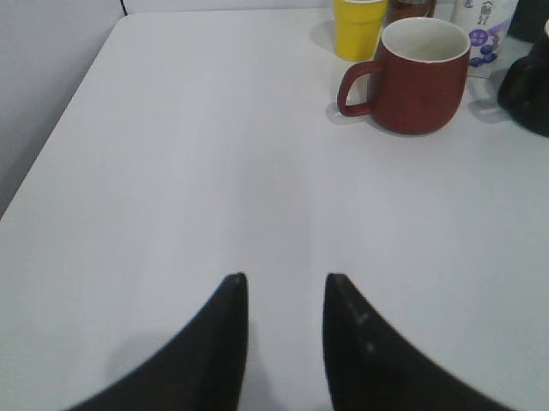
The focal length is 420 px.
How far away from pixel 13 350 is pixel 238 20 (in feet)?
1.551

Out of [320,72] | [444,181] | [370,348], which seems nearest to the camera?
[370,348]

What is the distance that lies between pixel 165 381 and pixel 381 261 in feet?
0.891

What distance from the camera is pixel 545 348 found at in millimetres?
272

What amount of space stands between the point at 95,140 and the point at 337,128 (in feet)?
0.806

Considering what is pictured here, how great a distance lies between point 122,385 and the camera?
67 mm

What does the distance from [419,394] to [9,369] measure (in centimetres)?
30.6

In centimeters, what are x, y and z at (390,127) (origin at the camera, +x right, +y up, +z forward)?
(11.3, 6.2, 41.0)

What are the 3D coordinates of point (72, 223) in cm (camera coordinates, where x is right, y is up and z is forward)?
(-17.2, -2.8, 36.1)

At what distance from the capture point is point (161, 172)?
1.302 ft

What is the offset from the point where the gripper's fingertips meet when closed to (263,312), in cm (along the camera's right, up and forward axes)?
(-1.0, -5.4, 17.8)

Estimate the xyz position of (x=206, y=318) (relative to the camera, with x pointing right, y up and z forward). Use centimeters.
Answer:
(-1.5, -2.7, 9.1)

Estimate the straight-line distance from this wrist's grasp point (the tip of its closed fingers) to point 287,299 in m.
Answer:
0.189

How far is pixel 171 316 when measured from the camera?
0.985 ft

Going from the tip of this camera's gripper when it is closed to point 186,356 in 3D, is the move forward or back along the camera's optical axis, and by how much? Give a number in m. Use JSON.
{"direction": "back", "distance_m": 0.044}

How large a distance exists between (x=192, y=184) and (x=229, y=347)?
0.306 metres

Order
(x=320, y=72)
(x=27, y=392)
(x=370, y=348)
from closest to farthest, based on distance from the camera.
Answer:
(x=370, y=348) → (x=27, y=392) → (x=320, y=72)

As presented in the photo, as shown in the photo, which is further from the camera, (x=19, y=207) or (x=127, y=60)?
(x=127, y=60)

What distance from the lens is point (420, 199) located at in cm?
35.9

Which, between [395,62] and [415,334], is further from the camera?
[395,62]

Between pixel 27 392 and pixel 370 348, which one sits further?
pixel 27 392

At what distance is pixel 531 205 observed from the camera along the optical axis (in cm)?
34.9

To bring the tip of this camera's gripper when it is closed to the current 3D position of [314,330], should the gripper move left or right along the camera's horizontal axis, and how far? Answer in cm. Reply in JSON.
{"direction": "right", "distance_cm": 2.5}

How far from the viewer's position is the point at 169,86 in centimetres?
49.0

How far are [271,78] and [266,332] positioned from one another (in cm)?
30.5

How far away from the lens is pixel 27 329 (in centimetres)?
30.0

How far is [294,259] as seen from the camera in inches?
12.83
